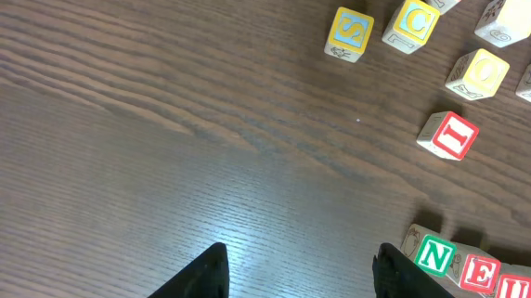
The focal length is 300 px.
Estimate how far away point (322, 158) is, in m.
0.27
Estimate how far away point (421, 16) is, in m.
0.23
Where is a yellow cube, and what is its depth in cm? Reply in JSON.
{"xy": [479, 71], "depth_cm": 24.0}
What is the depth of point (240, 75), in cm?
26.3
